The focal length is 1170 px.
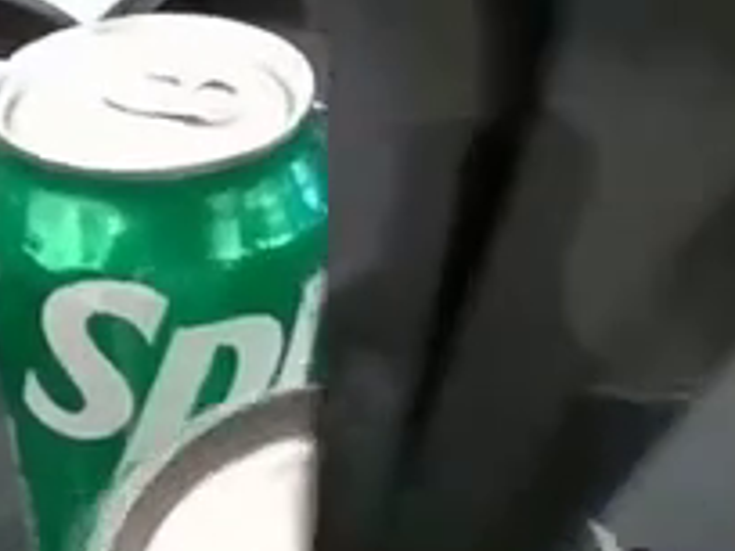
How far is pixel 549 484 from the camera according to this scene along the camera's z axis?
0.343 ft

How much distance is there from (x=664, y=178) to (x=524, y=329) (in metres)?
0.017

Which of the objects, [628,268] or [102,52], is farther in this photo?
[102,52]

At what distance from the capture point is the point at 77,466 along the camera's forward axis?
19.7 centimetres

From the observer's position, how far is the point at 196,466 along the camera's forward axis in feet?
0.438

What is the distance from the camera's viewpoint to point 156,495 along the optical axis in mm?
131

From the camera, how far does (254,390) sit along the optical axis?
0.625 ft

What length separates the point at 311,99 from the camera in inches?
7.56

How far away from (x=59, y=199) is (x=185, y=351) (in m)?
0.030

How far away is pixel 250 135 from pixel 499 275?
0.089m

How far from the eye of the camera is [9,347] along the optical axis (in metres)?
0.188

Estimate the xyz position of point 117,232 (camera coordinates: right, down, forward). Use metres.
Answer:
(-0.038, -0.007, 0.173)

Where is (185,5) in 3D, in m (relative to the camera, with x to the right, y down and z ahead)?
(-0.080, -0.116, 0.511)

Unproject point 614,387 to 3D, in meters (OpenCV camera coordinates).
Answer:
(0.019, 0.009, 0.100)

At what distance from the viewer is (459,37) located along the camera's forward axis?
0.326 feet

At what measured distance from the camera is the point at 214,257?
0.176m

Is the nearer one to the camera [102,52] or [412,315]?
[412,315]

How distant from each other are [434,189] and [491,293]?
1.0 cm
